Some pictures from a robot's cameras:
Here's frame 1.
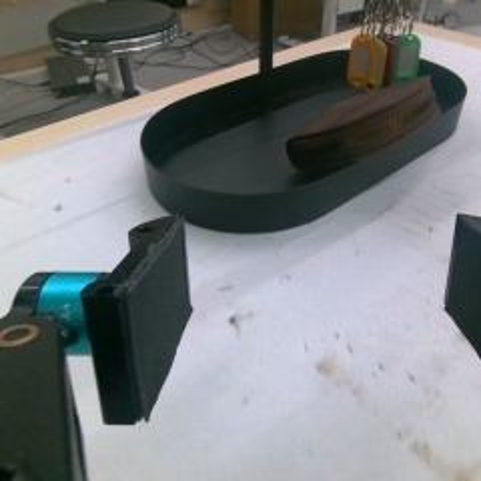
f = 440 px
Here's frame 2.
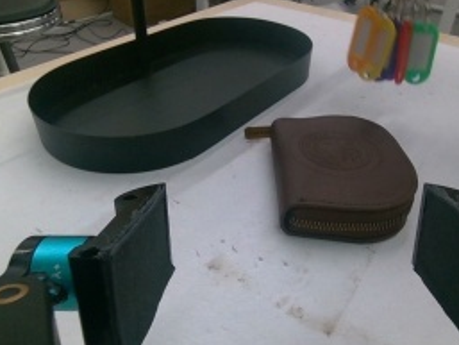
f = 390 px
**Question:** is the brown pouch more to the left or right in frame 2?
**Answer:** right

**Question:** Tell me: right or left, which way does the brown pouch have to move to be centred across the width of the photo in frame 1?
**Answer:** left

